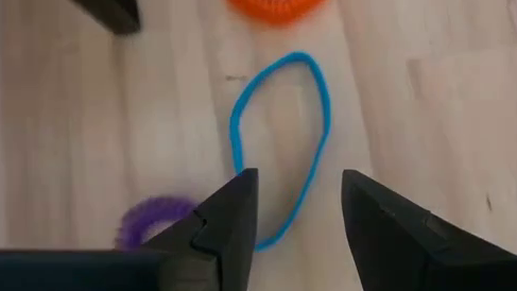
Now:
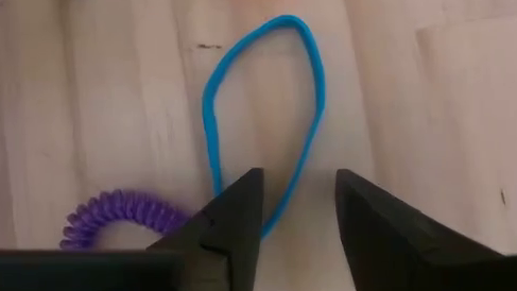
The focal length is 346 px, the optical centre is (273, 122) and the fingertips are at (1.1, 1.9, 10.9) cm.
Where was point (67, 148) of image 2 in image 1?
[119, 163]
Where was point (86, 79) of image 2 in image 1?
[136, 107]
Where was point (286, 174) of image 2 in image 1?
[299, 183]
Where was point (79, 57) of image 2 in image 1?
[130, 89]
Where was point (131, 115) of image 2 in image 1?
[170, 135]
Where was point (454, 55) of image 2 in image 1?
[442, 82]
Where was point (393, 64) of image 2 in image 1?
[388, 89]
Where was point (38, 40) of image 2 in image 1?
[99, 76]
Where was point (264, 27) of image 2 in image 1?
[280, 61]
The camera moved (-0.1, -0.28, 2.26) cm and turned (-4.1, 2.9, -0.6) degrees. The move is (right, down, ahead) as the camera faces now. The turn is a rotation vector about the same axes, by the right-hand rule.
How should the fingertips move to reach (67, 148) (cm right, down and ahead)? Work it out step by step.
Same point in image 1: (119, 163)
Lens distortion: small
Without the rotation = (119, 163) rotated by (4.1, -2.9, 0.6) degrees = (98, 137)
Disparity in x = 98 - 67 = 31 px
Pixels from centre = 98 - 273 = -175 px
Depth = (focal length * move right - pixels from centre * move ahead) / disparity = (346 * (-0.1) - (-175) * 2.26) / 31 = (-34.6 - (-395.5)) / 31 = 360.9 / 31 = 11.6 cm
Right of the camera = (x - centre x) * depth / focal length = (67 - 273) * 11.6 / 346 = -6.9 cm
Down from the camera = (y - centre y) * depth / focal length = (148 - 122) * 11.6 / 346 = 0.9 cm
From the fingertips = (right, down, depth) - fingertips = (-6.9, 0.9, 11.6) - (1.1, 1.9, 10.9) = (-8.0, -1.0, 0.7) cm
Would closing now pinch that exact spot? no
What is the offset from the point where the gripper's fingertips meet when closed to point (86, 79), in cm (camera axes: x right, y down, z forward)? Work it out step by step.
Same point in image 1: (136, 107)
Lens distortion: small
Without the rotation = (136, 107) rotated by (4.1, -2.9, 0.6) degrees = (115, 80)
Disparity in x = 115 - 86 = 29 px
Pixels from centre = 115 - 273 = -158 px
Depth = (focal length * move right - pixels from centre * move ahead) / disparity = (346 * (-0.1) - (-158) * 2.26) / 29 = (-34.6 - (-357.08)) / 29 = 322.48 / 29 = 11.1 cm
Right of the camera = (x - centre x) * depth / focal length = (86 - 273) * 11.1 / 346 = -6.0 cm
Down from the camera = (y - centre y) * depth / focal length = (79 - 122) * 11.1 / 346 = -1.4 cm
From the fingertips = (right, down, depth) - fingertips = (-6.0, -1.4, 11.1) - (1.1, 1.9, 10.9) = (-7.1, -3.3, 0.2) cm
Would closing now pinch that exact spot? no
